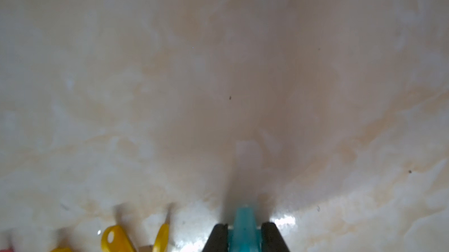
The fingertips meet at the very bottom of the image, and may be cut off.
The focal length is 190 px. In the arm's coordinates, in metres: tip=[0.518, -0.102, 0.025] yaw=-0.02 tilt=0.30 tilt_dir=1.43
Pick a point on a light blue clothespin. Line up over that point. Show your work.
Light blue clothespin: at (245, 234)
Going straight down, the gripper lands at: (242, 239)
Gap right in the picture ≈ 0.001 m
Gap up in the picture ≈ 0.008 m
Picture right, in the arm's axes = (cos(yaw), sin(yaw)) = (cos(-0.02), sin(-0.02)) = (1.000, -0.020)
Picture up, in the arm's axes = (-sin(yaw), cos(yaw)) = (0.020, 1.000)
Move = gap right × picture right + gap up × picture up = 0.001 × (1.000, -0.020) + 0.008 × (0.020, 1.000) = (0.001, 0.008) m
New position = tip + move = (0.518, -0.102) + (0.001, 0.008) = (0.519, -0.094) m
Length of the move = √(0.001² + 0.008²) = 0.008 m
Lined up already (within 0.02 m)? 0.008 < 0.02, so yes
